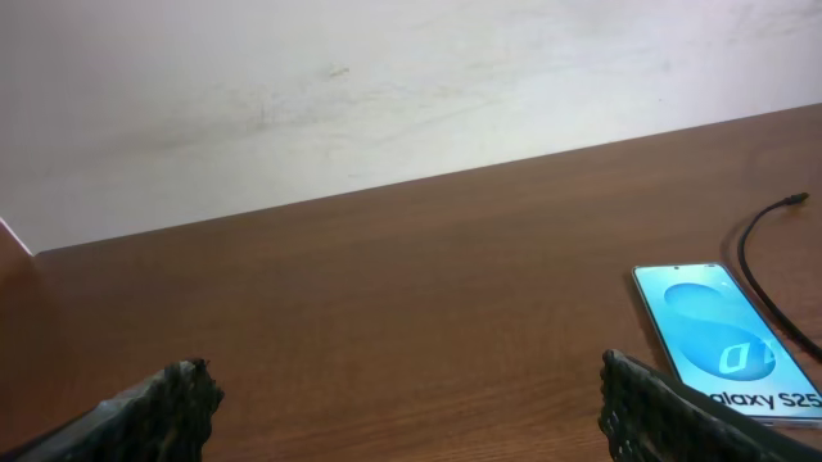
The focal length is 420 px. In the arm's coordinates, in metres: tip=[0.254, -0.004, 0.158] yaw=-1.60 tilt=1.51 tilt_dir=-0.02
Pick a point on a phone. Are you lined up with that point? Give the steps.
Phone: at (727, 340)
Going straight down, the gripper lands: below the image
Offset right in the image ≈ 0.191 m
Offset up in the image ≈ 0.142 m
Image right, in the arm's axes = (cos(yaw), sin(yaw)) = (cos(-1.60), sin(-1.60)) = (-0.029, -1.000)
Image up, in the arm's axes = (-sin(yaw), cos(yaw)) = (1.000, -0.029)
Move = offset right × image right + offset up × image up = 0.191 × (-0.029, -1.000) + 0.142 × (1.000, -0.029) = (0.136, -0.195) m
Target = tip + move = (0.254, -0.004) + (0.136, -0.195) = (0.390, -0.199) m
Length of the move = √(0.136² + (-0.195)²) = 0.238 m
Lined up (within 0.02 m)? 0.238 ≥ 0.02, so no
